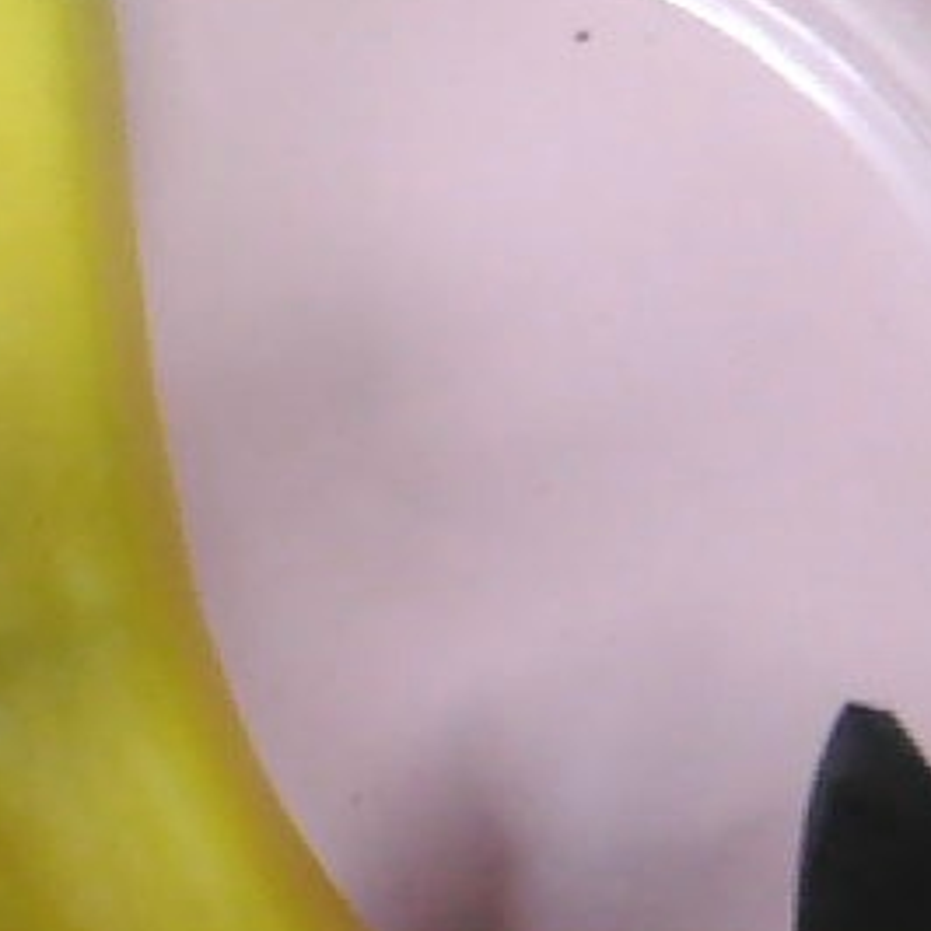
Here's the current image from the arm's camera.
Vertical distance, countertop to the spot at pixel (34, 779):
0.054 meters.
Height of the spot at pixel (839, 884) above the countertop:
0.077 meters.
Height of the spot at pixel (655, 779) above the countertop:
0.000 meters.
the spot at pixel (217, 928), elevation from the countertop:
0.053 meters.
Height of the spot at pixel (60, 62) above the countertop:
0.049 meters.
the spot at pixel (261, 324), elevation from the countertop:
0.000 meters.
